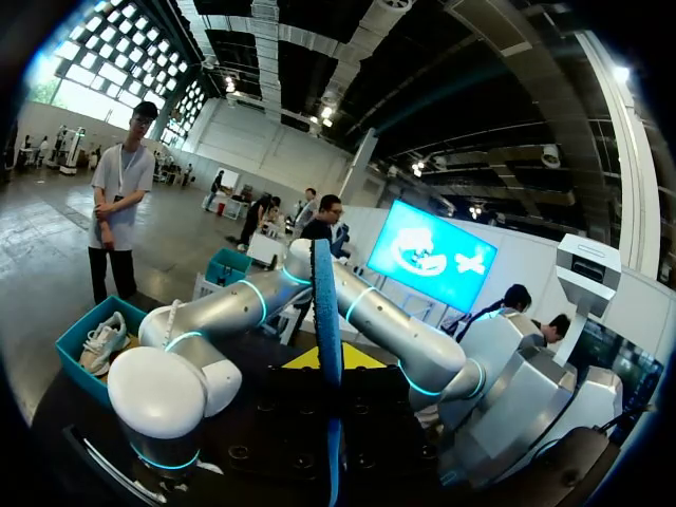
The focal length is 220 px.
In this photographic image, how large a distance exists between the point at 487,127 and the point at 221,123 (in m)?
8.71

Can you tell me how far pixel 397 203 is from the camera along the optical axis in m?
1.84

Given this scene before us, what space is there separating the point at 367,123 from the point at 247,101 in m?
4.57

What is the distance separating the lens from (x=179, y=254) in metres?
3.13

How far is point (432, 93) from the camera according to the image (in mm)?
3321

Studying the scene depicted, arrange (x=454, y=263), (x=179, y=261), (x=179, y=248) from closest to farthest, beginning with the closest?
(x=454, y=263) → (x=179, y=261) → (x=179, y=248)

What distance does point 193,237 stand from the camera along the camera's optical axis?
4160 millimetres

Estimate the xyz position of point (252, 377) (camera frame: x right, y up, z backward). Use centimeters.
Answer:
(-33.2, -47.4, -75.6)

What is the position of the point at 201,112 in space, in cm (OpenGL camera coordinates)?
(-542.0, 587.0, -631.0)

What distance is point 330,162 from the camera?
751.7cm

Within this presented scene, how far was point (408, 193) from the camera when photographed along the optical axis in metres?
7.55

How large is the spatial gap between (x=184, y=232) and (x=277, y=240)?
2223 mm

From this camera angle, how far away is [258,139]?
7.05 metres

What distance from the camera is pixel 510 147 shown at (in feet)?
11.37

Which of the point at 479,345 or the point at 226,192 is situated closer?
the point at 479,345

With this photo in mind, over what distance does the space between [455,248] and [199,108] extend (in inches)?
395.93

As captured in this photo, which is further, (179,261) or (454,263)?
(179,261)

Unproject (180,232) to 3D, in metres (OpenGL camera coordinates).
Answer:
(-3.390, 0.559, -3.977)

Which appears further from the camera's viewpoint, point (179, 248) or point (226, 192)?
point (226, 192)

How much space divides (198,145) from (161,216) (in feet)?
14.21

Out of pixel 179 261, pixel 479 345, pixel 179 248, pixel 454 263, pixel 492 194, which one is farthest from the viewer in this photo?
pixel 492 194

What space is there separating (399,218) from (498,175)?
535.9 cm

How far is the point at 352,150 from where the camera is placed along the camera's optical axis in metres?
7.39
